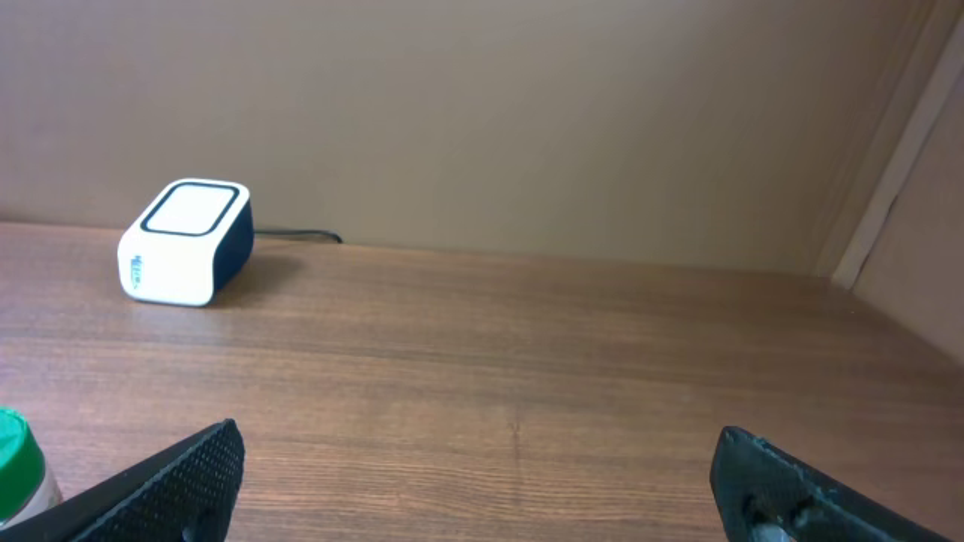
[INFO] Vertical direction from the gripper's centerline to the jar near (27, 484) in wrist view: Down.
[INFO] tool tip to the jar near (27, 484) along axis: 7.5 cm.
[INFO] axial distance tip to the small white box near (186, 246): 34.0 cm.
[INFO] side shift to align with the jar near (27, 484): Left by 19.0 cm.
[INFO] required lateral move for the small white box near (186, 246): Left.
